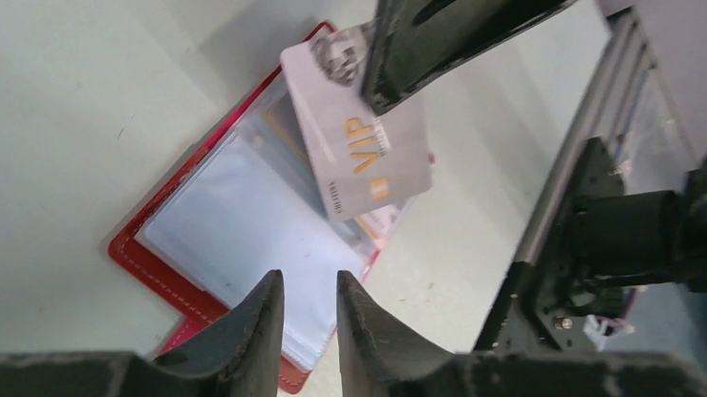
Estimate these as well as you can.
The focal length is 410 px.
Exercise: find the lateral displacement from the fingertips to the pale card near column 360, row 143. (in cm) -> The lateral offset of the pale card near column 360, row 143 from the gripper fingertips is 2.2 cm right.
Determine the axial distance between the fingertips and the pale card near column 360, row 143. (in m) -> Along the gripper's pointing direction, the pale card near column 360, row 143 lies ahead of the fingertips by 0.061 m.
